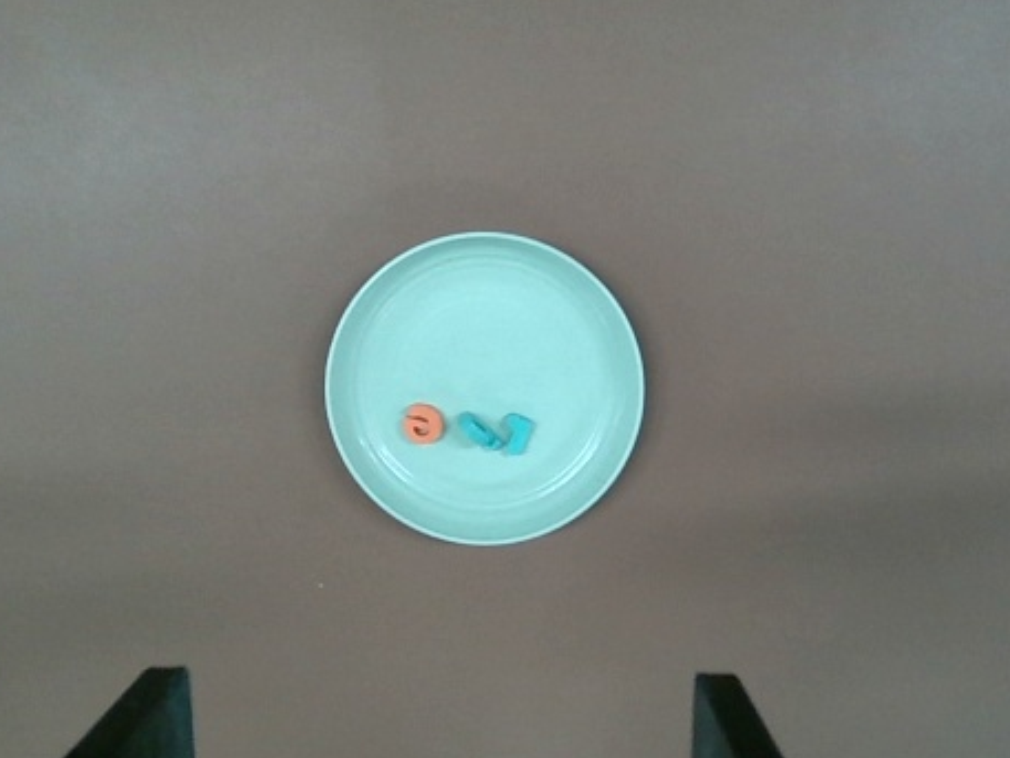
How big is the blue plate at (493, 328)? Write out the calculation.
Physical span ≈ 19.7 cm
Edges: (325, 388), (642, 388)
Apparent span = 642 - 325 = 317 px
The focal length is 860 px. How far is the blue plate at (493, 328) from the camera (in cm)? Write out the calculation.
Depth = focal length × physical span / apparent span = 860 × 19.7 / 317 = 53.4 cm
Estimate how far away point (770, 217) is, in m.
0.535
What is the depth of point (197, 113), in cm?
53.2
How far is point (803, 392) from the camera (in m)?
0.553
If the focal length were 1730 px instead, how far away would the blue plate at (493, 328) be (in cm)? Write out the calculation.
Depth = focal length × physical span / apparent span = 1730 × 19.7 / 317 = 107.5 cm
